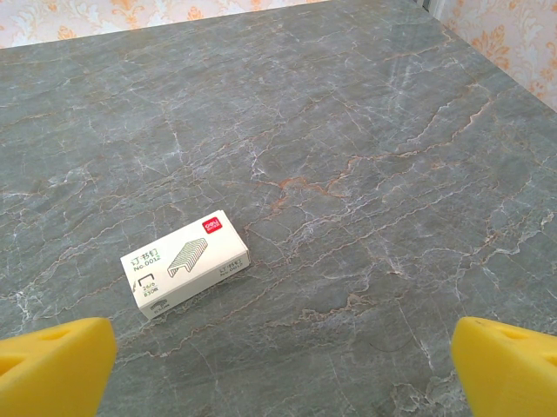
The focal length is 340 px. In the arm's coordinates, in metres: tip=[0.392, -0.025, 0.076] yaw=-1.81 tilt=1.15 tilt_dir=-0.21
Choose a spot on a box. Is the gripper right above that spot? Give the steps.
Box: pixel (171, 269)
Where the gripper would land: (292, 385)
Gap right in the picture ~ -0.056 m
Gap up in the picture ~ 0.046 m
Picture right, in the arm's axes = (cos(yaw), sin(yaw)) = (cos(-1.81), sin(-1.81)) = (-0.237, -0.972)
Picture up, in the arm's axes = (-sin(yaw), cos(yaw)) = (0.972, -0.237)
Move = gap right * picture right + gap up * picture up = -0.056 * (-0.237, -0.972) + 0.046 * (0.972, -0.237) = (0.058, 0.044) m
New position = tip + move = (0.392, -0.025) + (0.058, 0.044) = (0.450, 0.019) m
Distance to move = sqrt(0.058**2 + 0.044**2) = 0.073 m
Lined up (within 0.02 m)? 0.073 >= 0.02, so no
